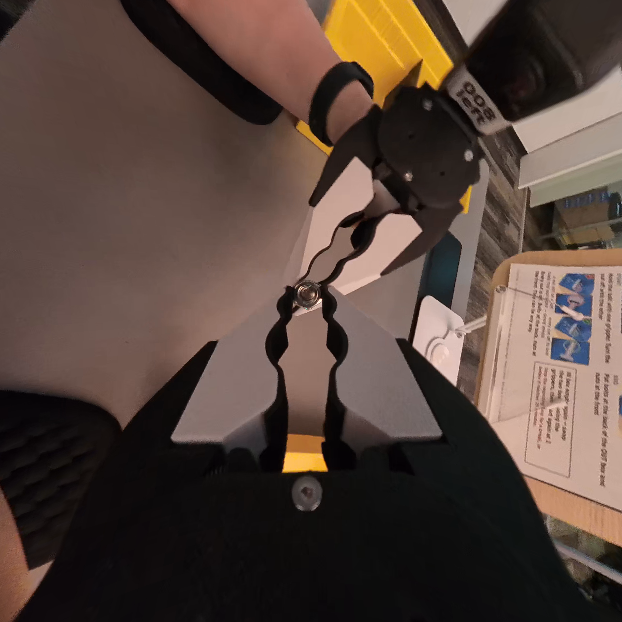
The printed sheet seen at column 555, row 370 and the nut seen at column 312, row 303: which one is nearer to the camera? the nut
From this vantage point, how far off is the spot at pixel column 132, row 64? 0.264 m
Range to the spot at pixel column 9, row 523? 0.193 m
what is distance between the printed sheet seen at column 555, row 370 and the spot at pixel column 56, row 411 0.532 m
